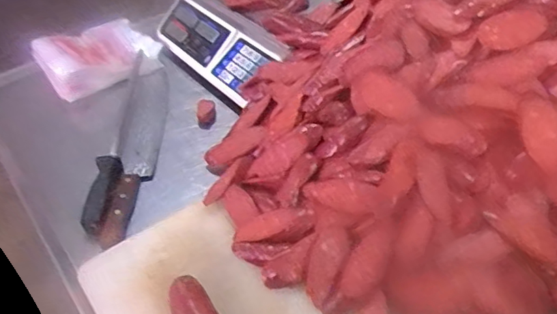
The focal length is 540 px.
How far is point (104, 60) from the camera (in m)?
0.931
